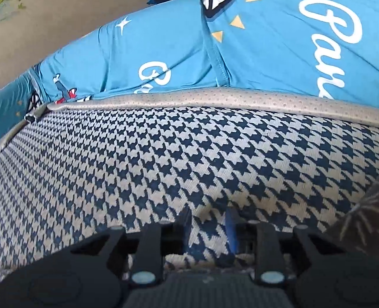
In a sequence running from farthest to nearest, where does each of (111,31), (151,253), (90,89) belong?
(90,89) → (111,31) → (151,253)

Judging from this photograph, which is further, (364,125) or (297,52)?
(297,52)

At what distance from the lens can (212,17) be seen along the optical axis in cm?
26.8

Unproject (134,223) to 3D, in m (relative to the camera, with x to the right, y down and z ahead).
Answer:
(-0.051, 0.063, 0.189)

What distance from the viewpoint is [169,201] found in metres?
0.20

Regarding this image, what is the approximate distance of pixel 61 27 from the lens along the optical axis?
1.23 meters

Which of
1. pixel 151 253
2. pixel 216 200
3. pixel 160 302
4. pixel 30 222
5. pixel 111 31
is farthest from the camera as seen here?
pixel 111 31

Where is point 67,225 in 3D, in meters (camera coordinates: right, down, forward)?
(-0.141, 0.079, 0.211)

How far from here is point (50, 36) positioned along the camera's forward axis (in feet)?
3.90

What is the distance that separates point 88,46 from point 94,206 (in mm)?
406

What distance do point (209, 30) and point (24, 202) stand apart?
1.256 feet

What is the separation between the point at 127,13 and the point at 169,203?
2.00m

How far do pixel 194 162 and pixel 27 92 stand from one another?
73.6cm

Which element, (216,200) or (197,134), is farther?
(197,134)

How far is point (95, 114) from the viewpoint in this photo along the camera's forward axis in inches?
16.50

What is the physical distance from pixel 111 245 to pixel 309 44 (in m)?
0.29

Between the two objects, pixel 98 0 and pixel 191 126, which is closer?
pixel 191 126

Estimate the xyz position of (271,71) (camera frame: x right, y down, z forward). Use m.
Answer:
(0.107, -0.112, 0.262)

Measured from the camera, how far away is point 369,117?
19.1 cm

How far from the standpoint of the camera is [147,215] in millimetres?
192

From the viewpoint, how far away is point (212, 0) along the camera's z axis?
0.856 ft

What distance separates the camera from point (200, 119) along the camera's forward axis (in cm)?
28.4

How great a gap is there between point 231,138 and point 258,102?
0.07m
